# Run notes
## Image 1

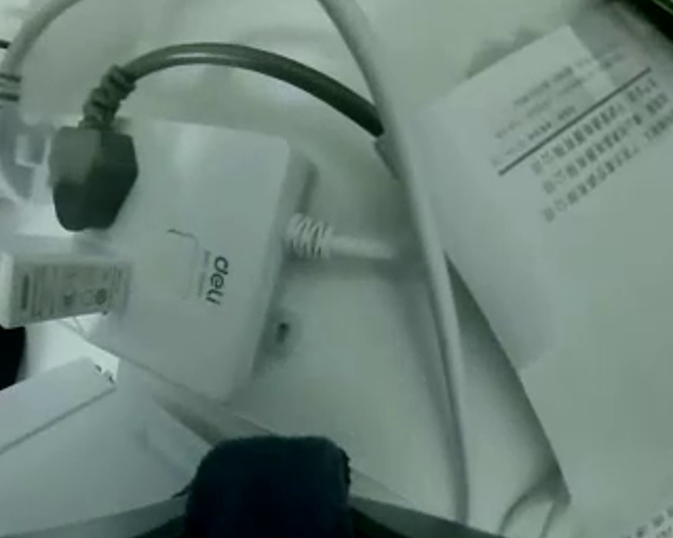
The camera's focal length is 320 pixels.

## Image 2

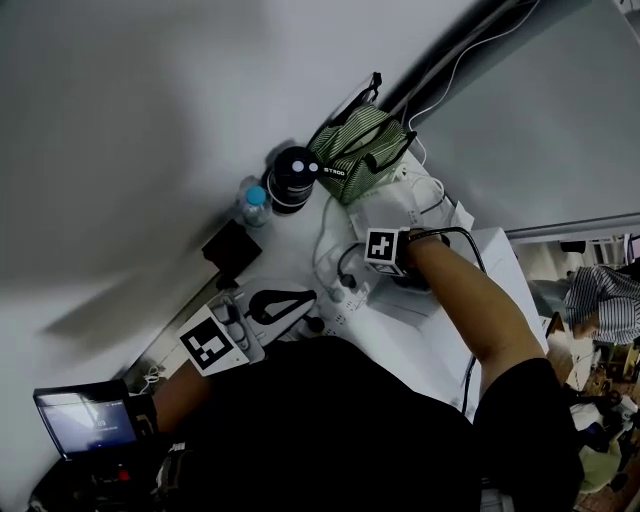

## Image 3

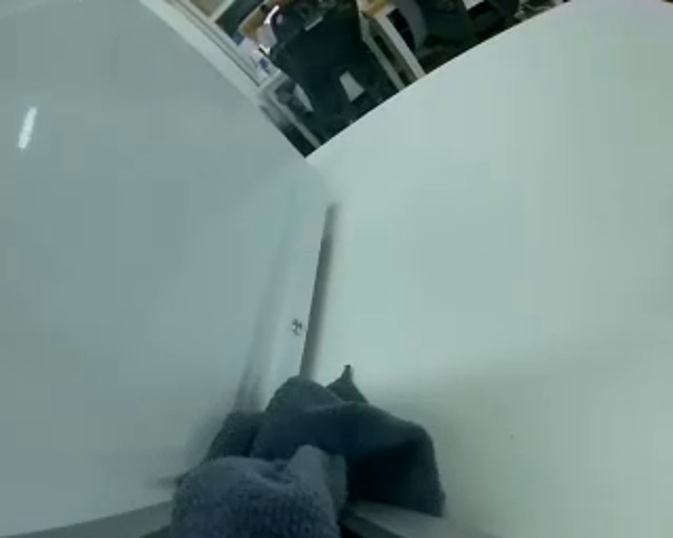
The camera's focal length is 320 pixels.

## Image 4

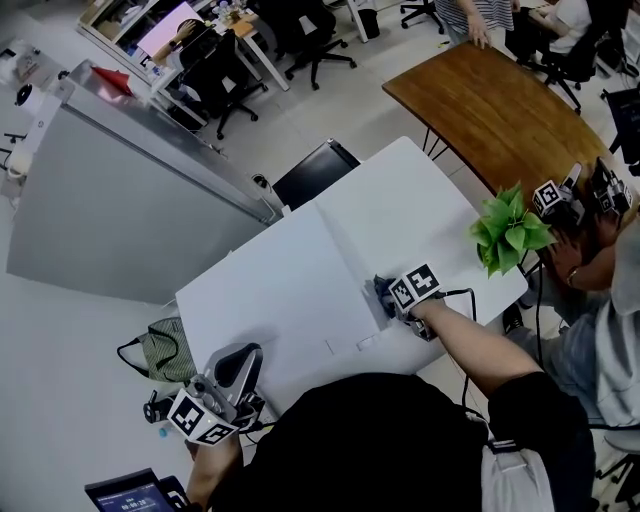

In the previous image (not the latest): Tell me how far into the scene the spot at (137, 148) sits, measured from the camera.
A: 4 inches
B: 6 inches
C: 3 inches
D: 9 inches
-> B: 6 inches
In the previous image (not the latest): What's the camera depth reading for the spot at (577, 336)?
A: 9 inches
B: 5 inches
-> B: 5 inches
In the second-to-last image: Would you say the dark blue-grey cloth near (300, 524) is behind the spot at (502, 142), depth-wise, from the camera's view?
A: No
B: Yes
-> A: No
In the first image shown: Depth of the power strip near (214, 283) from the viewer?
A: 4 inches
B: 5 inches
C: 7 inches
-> A: 4 inches
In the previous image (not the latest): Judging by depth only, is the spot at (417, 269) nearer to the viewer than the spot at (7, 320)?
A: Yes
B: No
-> B: No
